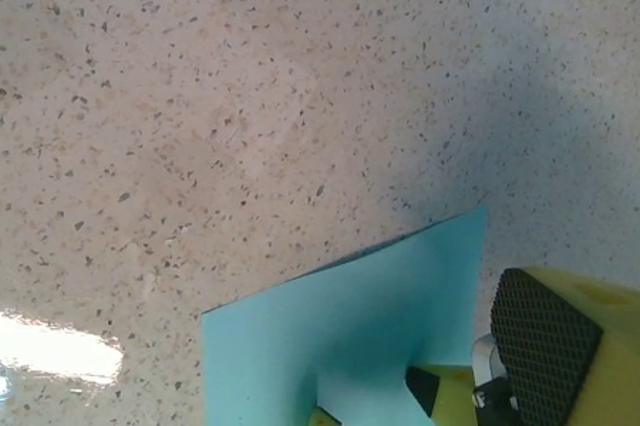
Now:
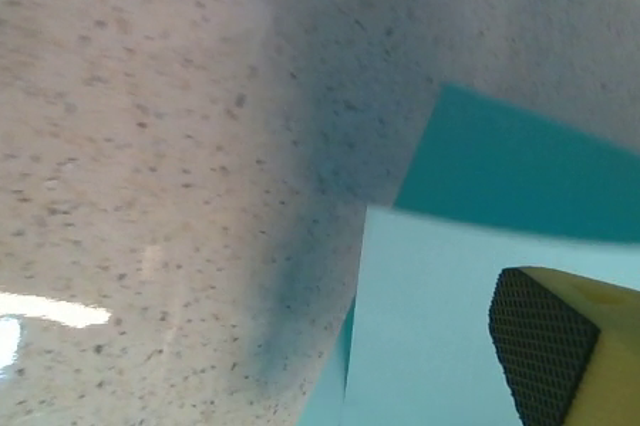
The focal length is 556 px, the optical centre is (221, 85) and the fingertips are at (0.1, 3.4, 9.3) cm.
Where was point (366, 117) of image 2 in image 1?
[418, 214]
